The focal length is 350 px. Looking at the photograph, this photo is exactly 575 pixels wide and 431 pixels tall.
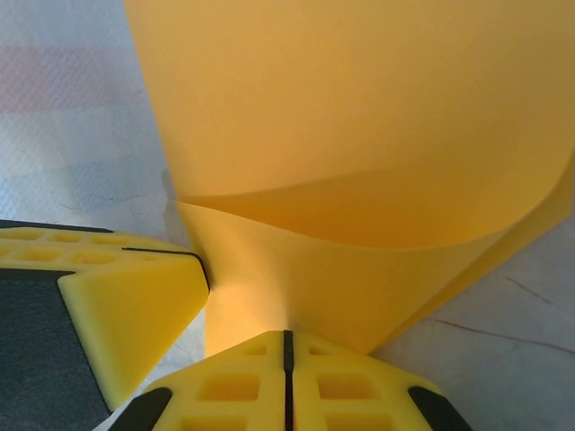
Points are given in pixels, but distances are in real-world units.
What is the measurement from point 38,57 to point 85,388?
13.4cm

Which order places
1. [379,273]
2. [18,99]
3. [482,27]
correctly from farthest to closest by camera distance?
1. [18,99]
2. [379,273]
3. [482,27]

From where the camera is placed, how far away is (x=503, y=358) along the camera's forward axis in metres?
0.061

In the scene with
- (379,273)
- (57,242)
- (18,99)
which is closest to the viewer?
(379,273)

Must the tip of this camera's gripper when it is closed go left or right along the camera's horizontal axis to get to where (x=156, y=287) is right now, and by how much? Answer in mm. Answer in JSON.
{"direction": "left", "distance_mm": 35}

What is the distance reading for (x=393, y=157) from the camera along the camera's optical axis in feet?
0.204

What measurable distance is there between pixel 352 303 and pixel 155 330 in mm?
52

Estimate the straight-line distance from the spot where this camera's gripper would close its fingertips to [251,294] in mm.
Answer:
18

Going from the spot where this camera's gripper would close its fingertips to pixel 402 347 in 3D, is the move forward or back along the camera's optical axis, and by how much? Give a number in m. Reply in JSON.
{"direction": "back", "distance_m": 0.019}

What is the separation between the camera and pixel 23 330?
0.074 metres

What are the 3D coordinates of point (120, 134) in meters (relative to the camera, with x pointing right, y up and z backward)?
(-0.055, 0.028, -0.120)

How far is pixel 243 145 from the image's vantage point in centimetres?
8.5

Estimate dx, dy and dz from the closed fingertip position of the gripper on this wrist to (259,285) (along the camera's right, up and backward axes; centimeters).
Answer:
(-0.8, 1.6, -0.3)

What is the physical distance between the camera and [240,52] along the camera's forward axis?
0.077 metres

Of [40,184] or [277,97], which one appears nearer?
[277,97]

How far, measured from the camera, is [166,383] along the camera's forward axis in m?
0.065

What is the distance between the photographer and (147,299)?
0.090m

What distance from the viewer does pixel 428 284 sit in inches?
2.55

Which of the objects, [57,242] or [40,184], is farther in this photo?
[40,184]

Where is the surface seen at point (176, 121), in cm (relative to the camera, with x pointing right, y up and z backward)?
(-3.0, 2.7, -9.8)

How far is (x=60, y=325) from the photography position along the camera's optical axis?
0.251 ft

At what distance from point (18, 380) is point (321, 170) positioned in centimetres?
7.9

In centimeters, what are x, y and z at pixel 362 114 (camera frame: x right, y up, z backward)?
(1.4, 1.8, -6.3)

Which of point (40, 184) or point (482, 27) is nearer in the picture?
point (482, 27)

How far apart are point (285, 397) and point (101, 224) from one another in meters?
0.126

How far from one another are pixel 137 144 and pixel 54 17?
5.8 cm
